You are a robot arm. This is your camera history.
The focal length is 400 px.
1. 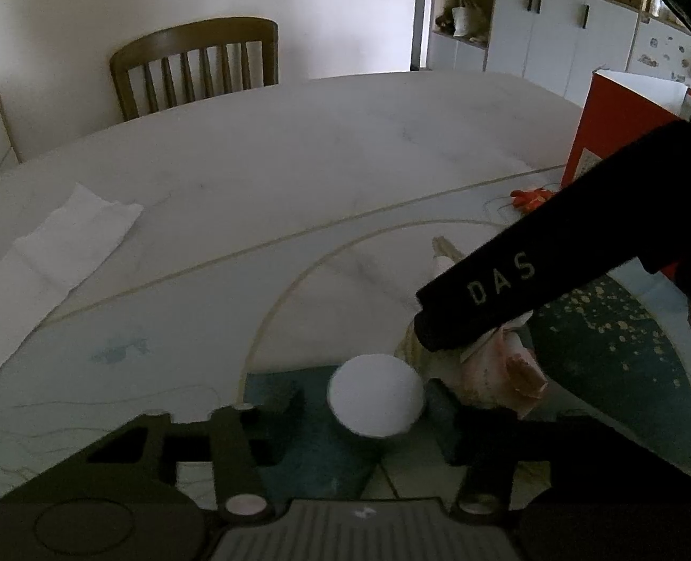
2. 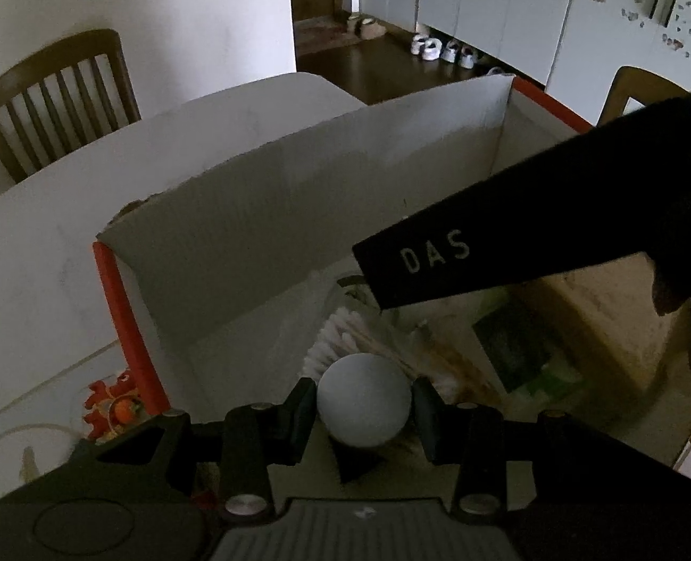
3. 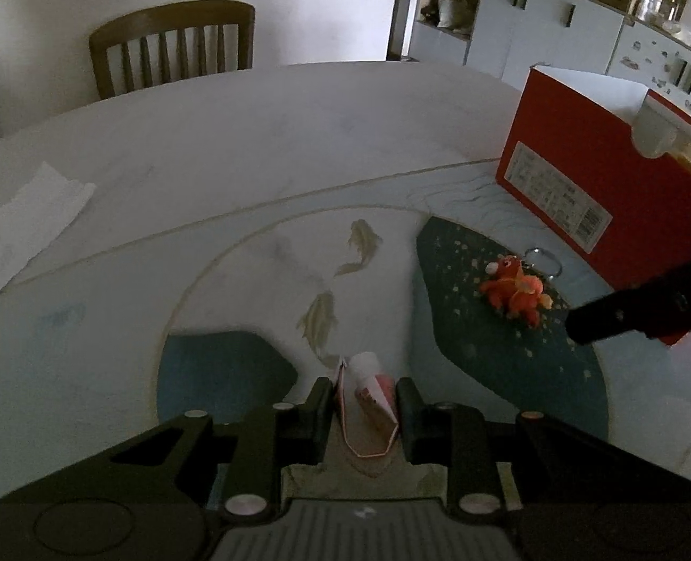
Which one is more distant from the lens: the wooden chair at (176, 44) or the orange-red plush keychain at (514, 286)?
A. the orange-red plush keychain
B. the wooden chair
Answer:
B.
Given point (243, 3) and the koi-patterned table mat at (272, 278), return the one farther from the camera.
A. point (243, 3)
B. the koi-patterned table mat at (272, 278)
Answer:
A.
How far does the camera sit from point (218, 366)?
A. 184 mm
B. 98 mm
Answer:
A.
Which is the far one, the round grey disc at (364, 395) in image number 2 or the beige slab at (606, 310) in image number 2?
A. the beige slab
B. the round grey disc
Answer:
A.
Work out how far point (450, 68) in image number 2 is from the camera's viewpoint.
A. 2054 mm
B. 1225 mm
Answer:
A.
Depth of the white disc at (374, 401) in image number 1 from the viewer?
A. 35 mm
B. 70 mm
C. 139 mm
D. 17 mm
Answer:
C.
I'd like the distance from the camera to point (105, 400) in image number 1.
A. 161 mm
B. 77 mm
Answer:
A.
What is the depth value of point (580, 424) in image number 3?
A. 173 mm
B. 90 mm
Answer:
A.
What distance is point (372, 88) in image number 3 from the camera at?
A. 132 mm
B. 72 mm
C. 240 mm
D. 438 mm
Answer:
D.
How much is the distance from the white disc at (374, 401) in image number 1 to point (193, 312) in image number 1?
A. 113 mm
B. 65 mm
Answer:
A.
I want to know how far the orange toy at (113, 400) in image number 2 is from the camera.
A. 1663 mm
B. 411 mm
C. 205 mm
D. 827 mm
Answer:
C.
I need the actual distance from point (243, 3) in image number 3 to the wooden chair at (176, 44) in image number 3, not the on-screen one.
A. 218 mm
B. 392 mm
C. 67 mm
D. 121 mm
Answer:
A.
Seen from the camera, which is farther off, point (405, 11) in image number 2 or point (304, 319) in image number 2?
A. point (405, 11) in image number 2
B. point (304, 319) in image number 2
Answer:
A.
